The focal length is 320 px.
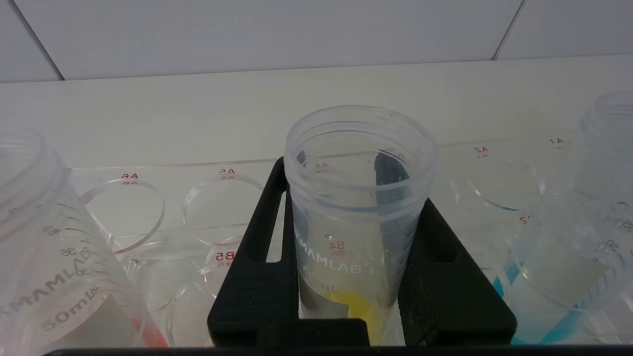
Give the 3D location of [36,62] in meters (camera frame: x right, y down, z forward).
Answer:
(-0.264, -0.108, 0.301)

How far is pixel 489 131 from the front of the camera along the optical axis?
0.27 metres

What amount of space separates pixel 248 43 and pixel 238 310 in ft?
0.97

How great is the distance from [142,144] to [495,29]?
1.178ft

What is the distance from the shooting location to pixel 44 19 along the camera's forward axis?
0.28 meters

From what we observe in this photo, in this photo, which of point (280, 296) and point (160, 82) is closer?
point (280, 296)

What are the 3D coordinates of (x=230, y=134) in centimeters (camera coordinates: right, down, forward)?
(-7.0, -3.4, 26.7)

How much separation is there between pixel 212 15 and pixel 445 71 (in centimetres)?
23.6

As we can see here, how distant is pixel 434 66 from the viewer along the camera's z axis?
33.7cm

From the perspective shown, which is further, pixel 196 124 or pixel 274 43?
pixel 274 43

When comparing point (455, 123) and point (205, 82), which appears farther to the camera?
point (205, 82)

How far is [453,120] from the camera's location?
0.28 meters

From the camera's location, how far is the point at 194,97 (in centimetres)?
29.6

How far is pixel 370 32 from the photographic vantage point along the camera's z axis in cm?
31.8

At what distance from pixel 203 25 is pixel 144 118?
0.10 meters

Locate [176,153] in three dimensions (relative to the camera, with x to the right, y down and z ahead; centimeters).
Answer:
(-10.9, -1.8, 25.3)

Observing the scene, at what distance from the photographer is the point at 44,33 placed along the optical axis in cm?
28.4

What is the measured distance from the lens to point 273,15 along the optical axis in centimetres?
29.7

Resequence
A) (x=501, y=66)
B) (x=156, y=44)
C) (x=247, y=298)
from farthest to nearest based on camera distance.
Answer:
(x=501, y=66) → (x=156, y=44) → (x=247, y=298)

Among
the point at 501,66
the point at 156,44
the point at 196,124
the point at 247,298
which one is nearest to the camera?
the point at 247,298

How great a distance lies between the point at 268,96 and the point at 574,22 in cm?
33.0

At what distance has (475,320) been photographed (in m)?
0.07

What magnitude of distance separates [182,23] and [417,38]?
0.23m
